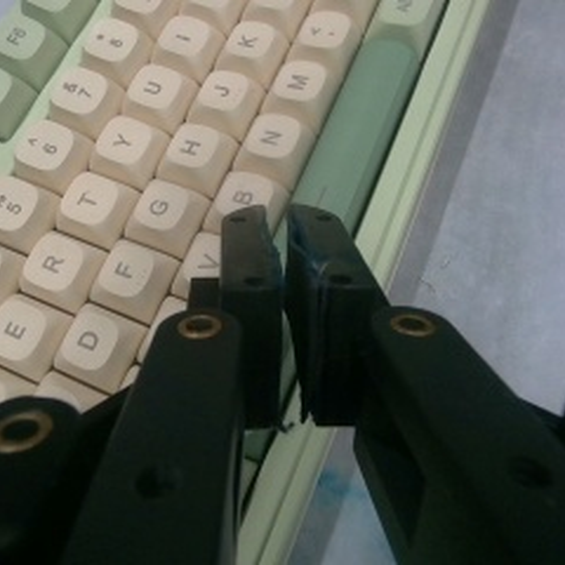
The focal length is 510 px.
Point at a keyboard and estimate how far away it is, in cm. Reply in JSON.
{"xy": [140, 116], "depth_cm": 14.2}
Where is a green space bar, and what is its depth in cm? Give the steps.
Position in the image: (337, 180)
Edges: (329, 117), (390, 142)
Span in pixels = sqrt((390 - 329)**2 + (142 - 117)**2) = 66 px
Physical span ~ 1.7 cm
Depth = focal length * physical span / span in pixels = 510 * 1.7 / 66 = 13.1 cm
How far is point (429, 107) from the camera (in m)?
0.139
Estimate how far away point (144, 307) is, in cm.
12.3
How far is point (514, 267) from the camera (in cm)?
14.1
